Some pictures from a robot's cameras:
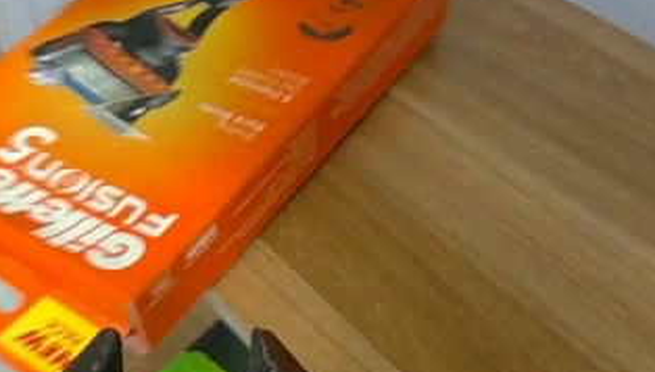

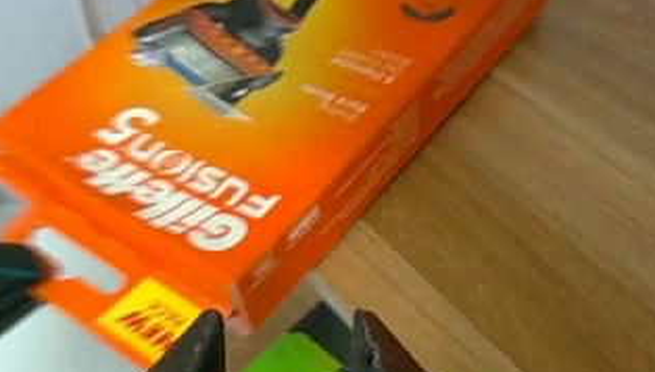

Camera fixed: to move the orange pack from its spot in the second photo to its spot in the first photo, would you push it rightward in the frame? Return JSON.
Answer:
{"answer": "no"}
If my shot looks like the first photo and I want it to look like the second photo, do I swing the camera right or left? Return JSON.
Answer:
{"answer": "left"}
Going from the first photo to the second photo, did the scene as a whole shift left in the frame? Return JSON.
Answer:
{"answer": "no"}
